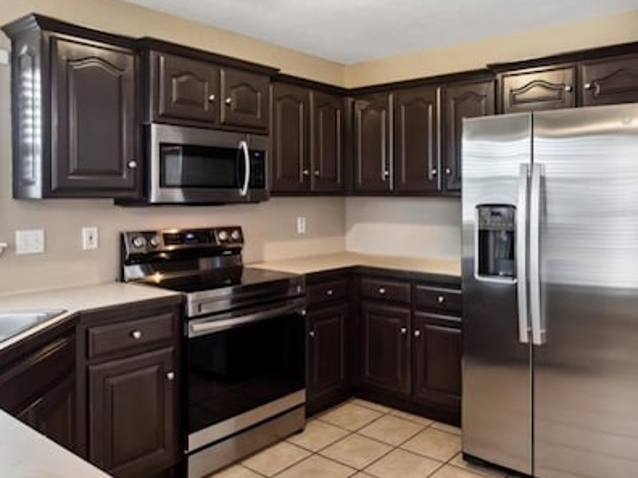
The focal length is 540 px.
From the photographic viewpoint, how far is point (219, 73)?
3.12 metres

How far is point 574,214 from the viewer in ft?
7.61

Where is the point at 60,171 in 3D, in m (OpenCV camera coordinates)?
(-1.16, -0.31, 2.65)

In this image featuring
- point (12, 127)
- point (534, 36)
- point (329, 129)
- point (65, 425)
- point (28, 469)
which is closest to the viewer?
point (28, 469)

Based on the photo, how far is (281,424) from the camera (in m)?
3.17

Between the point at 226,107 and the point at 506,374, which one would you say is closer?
the point at 506,374

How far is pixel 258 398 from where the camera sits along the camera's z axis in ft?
10.0

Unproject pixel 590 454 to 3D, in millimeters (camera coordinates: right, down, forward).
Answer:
(1233, 983, 2351)

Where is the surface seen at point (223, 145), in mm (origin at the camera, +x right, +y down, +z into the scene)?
(-530, -535, 3157)

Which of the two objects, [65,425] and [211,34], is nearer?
[65,425]

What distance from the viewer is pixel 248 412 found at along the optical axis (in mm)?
2998

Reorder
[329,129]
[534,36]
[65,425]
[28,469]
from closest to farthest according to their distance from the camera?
1. [28,469]
2. [65,425]
3. [534,36]
4. [329,129]

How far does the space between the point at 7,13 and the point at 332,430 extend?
2757 mm

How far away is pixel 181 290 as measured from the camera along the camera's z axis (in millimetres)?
2840

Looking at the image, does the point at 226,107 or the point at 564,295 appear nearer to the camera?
the point at 564,295

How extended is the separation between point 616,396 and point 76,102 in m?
2.81

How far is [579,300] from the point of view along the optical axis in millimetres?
2328

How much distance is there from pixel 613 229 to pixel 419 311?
139 centimetres

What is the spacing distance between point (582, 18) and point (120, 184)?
2.78m

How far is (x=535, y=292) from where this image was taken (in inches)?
95.6

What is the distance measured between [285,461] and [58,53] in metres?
2.28

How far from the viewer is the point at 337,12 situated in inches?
122

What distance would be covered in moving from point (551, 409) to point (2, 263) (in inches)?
105
